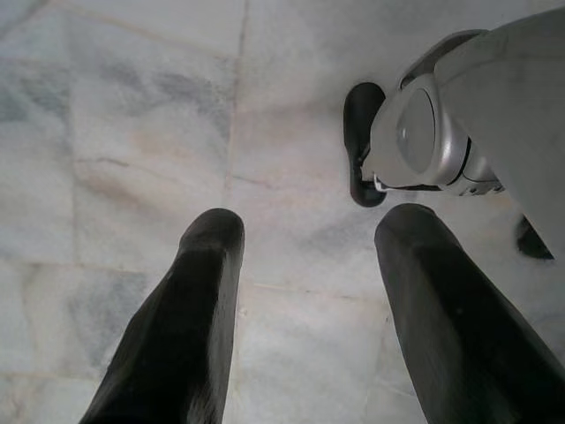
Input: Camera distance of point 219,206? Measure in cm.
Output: The depth is 61.1 centimetres.
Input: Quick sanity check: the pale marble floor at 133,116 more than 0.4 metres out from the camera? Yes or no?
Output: Yes.
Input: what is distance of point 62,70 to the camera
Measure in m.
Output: It's roughly 0.574 metres from the lens.
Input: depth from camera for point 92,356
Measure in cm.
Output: The depth is 69.0 centimetres.
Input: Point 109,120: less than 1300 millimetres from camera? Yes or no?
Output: Yes.
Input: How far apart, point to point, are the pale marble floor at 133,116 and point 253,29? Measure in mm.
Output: approx 240 millimetres
